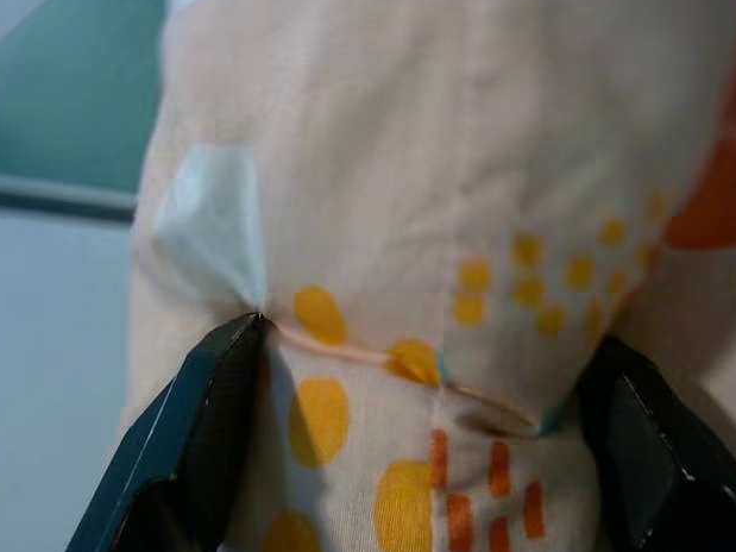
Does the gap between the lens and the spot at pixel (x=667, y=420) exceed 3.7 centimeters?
yep
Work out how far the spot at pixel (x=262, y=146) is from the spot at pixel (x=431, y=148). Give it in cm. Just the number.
3.4
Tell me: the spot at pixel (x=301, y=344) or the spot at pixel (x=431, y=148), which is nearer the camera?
spot at pixel (x=431, y=148)
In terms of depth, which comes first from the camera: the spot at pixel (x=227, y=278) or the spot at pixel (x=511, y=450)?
spot at pixel (x=511, y=450)
